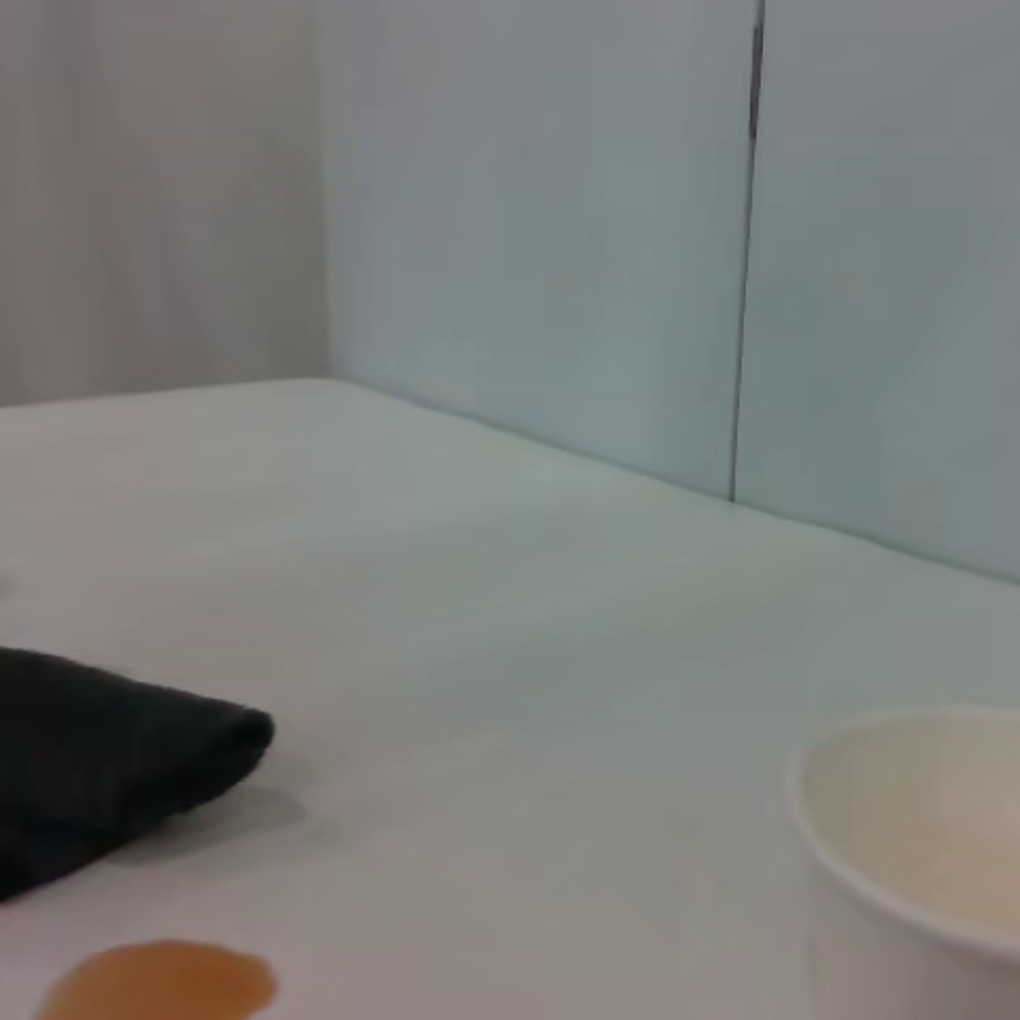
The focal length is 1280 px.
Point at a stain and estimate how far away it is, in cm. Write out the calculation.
Position in the image: (160, 984)
Opposite edges: (60, 979), (275, 979)
Size in the image = 275 − 60 = 215 px
Actual size ≈ 4.4 cm
Depth = focal length × actual size ÷ size in the image = 1280 × 4.4 ÷ 215 = 26.2 cm
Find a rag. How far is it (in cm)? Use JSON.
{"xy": [107, 768], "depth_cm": 30.6}
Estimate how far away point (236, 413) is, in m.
0.782
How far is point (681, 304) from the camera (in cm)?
64.4
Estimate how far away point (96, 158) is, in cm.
136.5
